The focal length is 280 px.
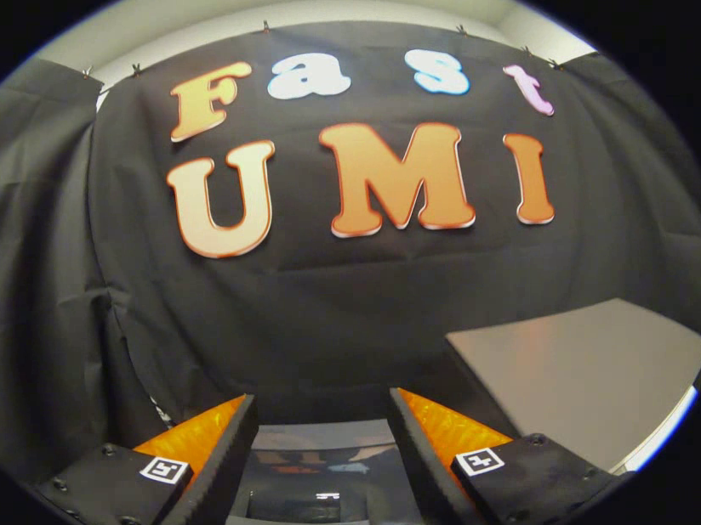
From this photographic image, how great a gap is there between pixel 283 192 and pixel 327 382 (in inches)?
22.86

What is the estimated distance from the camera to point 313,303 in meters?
0.67

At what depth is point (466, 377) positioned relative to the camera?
276 mm

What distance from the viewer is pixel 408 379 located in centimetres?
68.6

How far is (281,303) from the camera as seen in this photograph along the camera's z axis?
66.4 centimetres

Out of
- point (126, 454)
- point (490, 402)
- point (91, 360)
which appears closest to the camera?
point (126, 454)

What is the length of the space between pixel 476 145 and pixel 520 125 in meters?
0.22

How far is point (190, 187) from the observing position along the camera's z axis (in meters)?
0.64

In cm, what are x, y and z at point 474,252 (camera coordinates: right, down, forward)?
(30.7, -3.3, 64.6)

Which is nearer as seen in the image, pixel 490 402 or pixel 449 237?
pixel 490 402

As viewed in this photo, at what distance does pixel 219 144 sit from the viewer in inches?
24.79

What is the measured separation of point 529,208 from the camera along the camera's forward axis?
63.7cm

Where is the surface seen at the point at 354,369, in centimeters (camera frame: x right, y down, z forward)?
(1.5, 32.0, 68.4)

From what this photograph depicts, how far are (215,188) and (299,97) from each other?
0.36m

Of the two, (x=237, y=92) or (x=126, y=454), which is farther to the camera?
(x=237, y=92)

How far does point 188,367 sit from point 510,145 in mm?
1223

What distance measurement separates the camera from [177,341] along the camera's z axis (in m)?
0.70
